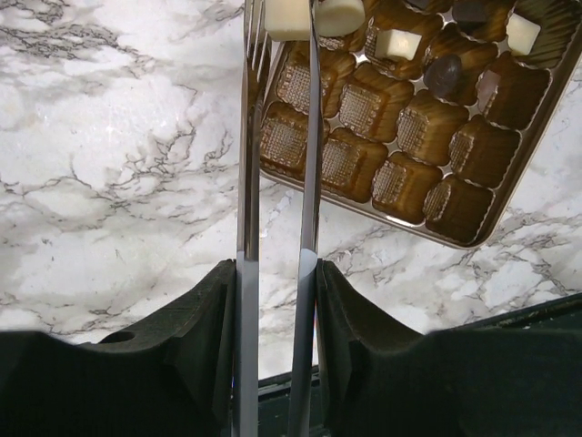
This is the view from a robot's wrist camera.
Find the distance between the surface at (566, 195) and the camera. 32 cm.
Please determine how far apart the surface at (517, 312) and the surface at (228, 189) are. 30 cm.
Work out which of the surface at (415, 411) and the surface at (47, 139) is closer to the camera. The surface at (415, 411).
